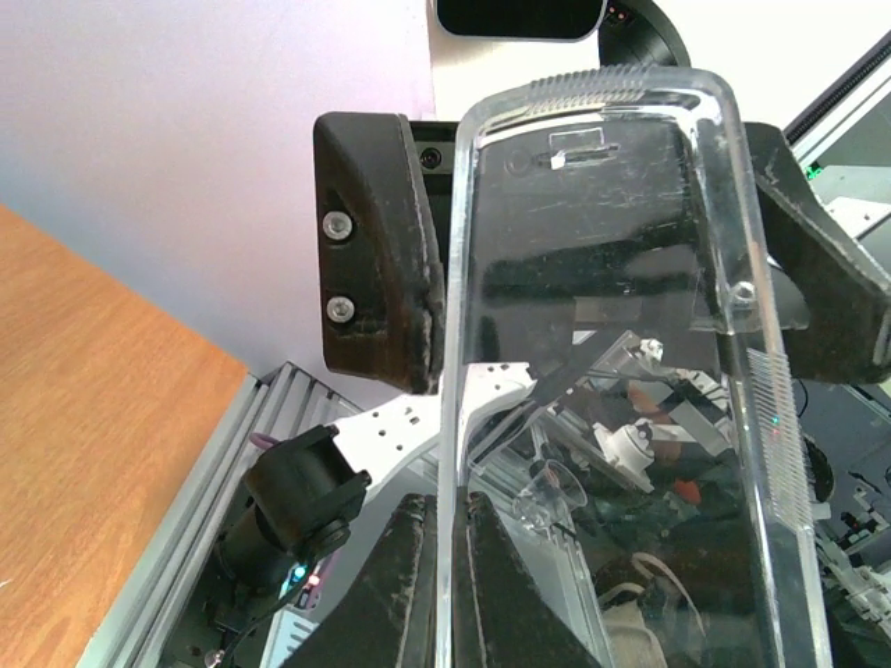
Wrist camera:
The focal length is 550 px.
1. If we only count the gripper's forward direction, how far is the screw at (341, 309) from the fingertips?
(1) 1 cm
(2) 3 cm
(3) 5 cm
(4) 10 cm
(3)
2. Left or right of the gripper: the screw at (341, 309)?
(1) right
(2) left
(2)
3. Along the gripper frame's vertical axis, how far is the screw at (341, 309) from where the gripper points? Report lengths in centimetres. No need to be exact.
up by 2 cm
